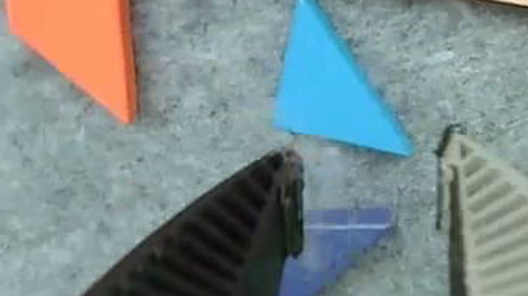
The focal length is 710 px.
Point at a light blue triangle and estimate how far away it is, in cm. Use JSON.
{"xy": [326, 99], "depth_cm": 16.4}
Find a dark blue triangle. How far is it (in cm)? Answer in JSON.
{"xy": [340, 235], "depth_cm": 17.5}
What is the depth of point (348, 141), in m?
0.17
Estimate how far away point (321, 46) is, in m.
0.16
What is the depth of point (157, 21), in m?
0.17
